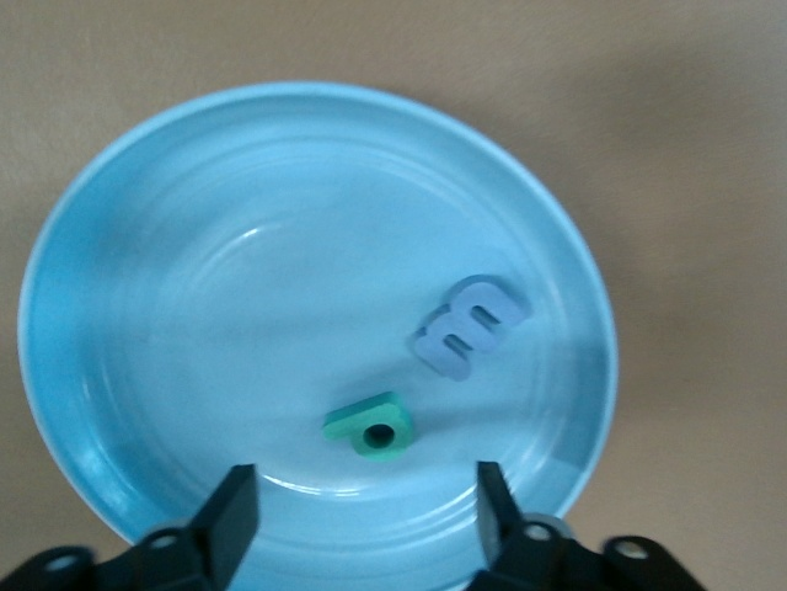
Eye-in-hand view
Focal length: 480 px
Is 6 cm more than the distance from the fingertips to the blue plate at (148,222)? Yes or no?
no
